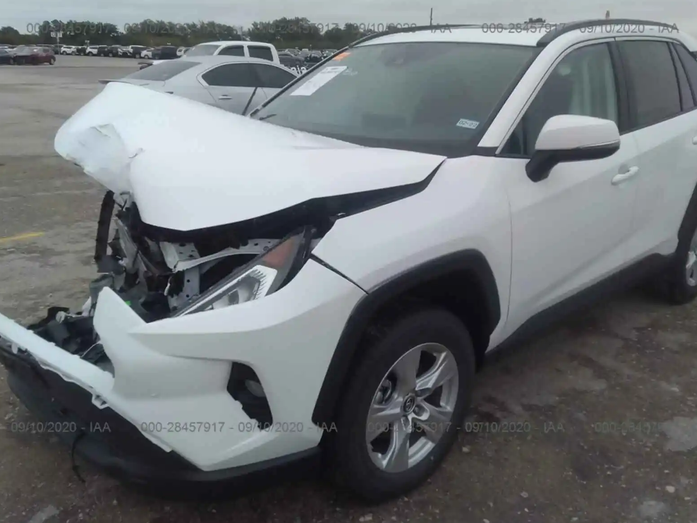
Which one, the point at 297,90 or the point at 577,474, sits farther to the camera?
the point at 297,90

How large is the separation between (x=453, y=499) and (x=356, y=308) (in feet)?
3.39

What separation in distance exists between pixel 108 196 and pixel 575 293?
2.37m

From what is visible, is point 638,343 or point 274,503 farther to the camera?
point 638,343

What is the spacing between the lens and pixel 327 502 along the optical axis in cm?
262

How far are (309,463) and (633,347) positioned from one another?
2524 millimetres

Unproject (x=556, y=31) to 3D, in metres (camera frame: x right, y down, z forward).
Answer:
(1.01, -1.12, 3.24)

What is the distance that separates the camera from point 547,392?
136 inches

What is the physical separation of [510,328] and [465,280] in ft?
1.57

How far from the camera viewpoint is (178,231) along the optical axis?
217cm

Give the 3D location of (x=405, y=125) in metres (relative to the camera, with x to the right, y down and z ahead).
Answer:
(0.26, -0.61, 3.01)

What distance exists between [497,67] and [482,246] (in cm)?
100

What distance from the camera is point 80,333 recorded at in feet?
9.06

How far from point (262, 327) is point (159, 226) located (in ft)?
1.70

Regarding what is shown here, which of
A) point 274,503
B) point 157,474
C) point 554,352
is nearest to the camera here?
point 157,474

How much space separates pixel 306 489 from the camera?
2.68 m

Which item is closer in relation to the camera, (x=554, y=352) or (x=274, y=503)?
(x=274, y=503)

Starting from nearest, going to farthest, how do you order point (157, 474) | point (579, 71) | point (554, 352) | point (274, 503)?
point (157, 474)
point (274, 503)
point (579, 71)
point (554, 352)

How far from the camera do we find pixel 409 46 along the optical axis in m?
3.54

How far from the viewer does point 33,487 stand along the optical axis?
8.89ft

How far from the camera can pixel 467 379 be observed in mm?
2753

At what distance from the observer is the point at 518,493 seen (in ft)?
8.88

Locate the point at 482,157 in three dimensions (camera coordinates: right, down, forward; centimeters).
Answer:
(54, -42, 269)
